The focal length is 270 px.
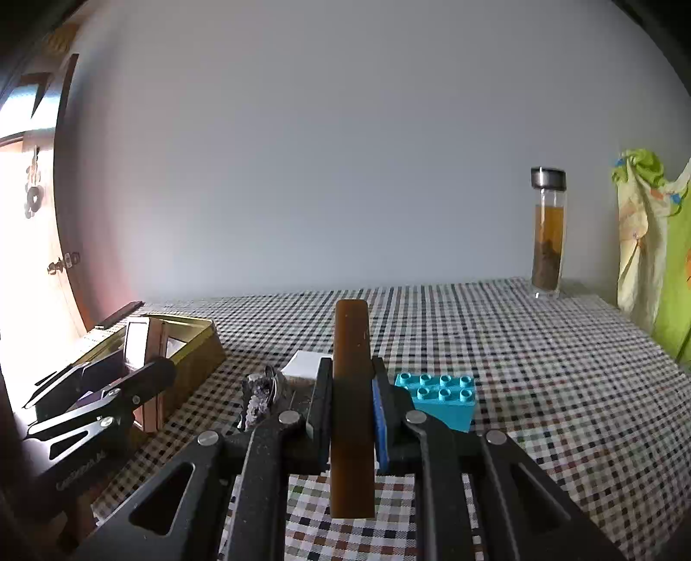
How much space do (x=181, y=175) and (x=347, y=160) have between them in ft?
1.259

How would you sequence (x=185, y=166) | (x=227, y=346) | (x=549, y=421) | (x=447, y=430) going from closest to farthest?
(x=447, y=430) → (x=549, y=421) → (x=227, y=346) → (x=185, y=166)

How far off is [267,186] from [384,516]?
1.681ft

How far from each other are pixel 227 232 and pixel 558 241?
0.618m

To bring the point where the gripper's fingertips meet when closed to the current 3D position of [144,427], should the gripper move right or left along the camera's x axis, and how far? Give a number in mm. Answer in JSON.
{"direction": "left", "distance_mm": 125}

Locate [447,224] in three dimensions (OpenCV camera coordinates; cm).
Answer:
(17.4, -12.6, 43.2)

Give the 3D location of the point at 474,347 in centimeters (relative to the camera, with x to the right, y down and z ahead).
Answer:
(14.7, 6.0, 27.8)

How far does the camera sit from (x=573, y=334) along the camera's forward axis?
25.3 centimetres

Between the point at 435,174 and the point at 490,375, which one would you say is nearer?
the point at 490,375

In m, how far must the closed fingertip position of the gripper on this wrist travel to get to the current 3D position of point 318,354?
0.139

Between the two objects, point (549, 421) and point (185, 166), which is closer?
point (549, 421)

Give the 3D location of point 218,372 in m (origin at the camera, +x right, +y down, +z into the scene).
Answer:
(-0.159, 0.093, 0.288)

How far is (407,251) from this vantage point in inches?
18.17

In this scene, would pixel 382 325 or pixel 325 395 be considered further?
pixel 382 325

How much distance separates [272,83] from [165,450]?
58.6 centimetres

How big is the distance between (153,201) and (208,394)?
0.549 metres

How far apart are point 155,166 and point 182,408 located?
0.585 m

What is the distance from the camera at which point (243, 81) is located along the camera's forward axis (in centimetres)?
37.2

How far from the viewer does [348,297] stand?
0.463 m

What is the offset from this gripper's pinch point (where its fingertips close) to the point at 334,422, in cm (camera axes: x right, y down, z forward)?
(-0.6, 1.1, -3.7)

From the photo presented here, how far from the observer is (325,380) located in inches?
3.91

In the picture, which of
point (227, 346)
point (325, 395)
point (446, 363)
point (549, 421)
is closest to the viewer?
point (325, 395)

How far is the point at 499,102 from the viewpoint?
322mm

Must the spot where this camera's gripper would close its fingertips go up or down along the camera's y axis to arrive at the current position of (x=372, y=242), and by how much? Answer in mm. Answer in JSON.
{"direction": "up", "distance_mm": 132}

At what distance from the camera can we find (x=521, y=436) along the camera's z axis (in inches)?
6.08

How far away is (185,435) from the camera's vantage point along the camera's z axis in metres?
0.190

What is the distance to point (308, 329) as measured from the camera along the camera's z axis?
1.223 ft
